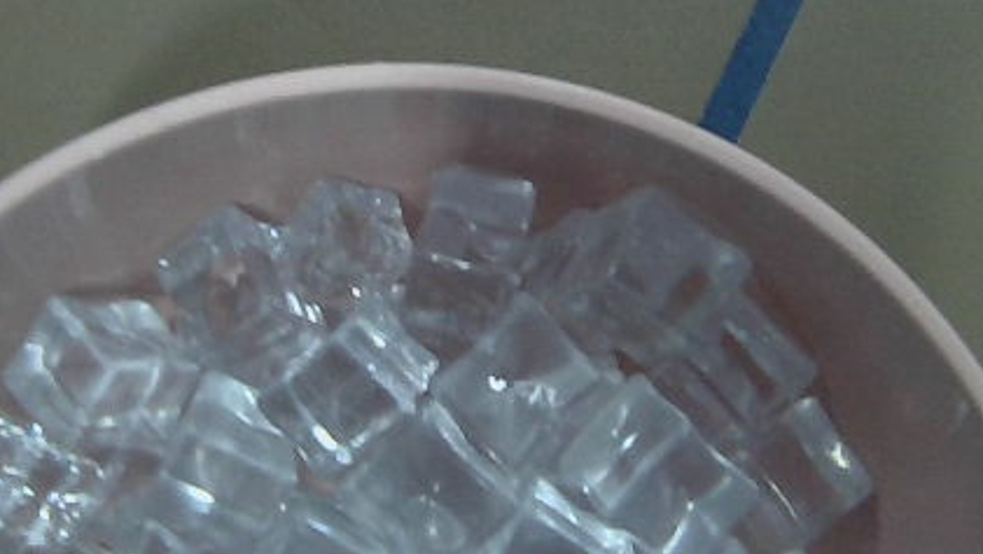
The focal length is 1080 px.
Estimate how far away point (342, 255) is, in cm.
20.3
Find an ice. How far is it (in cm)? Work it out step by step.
Location: (101, 377)
Edges: (33, 330), (176, 418)
Span in pixels = sqrt((176 - 33)^2 + (418 - 330)^2) = 168 px
Actual span: about 3.0 cm
Depth = focal length * actual span / span in pixels = 1080 * 3.0 / 168 = 19.3 cm
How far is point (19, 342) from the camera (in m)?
0.190
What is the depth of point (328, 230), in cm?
20.3
